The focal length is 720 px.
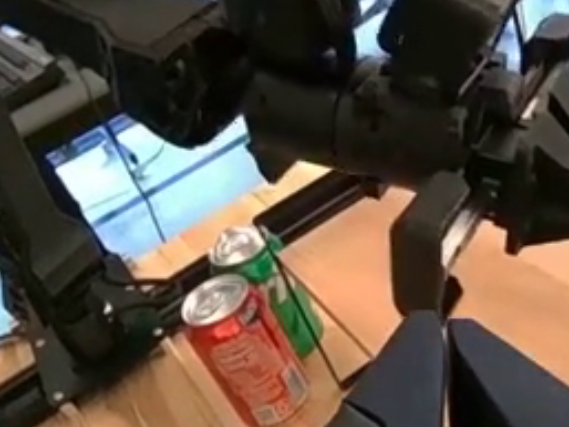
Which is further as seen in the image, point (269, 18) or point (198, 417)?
point (198, 417)

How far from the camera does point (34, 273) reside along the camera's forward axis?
2.161 ft

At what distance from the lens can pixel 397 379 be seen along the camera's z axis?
0.260 feet

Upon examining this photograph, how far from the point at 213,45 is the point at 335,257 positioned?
19.8 centimetres

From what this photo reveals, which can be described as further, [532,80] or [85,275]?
[85,275]

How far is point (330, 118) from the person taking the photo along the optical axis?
12.69 inches

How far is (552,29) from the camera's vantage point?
33.2cm

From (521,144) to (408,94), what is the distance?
53 mm

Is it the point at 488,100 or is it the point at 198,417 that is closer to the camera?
the point at 488,100

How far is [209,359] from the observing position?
556mm

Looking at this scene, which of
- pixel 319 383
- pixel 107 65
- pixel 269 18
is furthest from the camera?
pixel 319 383

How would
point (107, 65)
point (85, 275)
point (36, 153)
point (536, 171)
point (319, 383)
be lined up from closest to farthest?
point (536, 171) < point (107, 65) < point (319, 383) < point (85, 275) < point (36, 153)

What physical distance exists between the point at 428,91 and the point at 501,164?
0.144 feet

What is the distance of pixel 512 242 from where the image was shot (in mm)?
300

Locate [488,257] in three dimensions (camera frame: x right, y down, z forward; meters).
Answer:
(0.126, 0.027, 0.428)

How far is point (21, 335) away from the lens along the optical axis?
87.0 centimetres

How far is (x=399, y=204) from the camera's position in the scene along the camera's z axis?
515 mm

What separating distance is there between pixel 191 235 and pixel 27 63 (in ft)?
1.515

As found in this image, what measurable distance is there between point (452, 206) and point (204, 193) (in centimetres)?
262.6

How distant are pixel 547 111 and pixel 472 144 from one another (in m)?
0.038

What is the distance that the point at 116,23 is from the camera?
380 mm

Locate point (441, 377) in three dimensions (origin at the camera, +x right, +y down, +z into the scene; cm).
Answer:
(1.8, 1.9, 8.0)

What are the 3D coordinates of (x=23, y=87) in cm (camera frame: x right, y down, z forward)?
(-37.3, -18.4, 110.9)
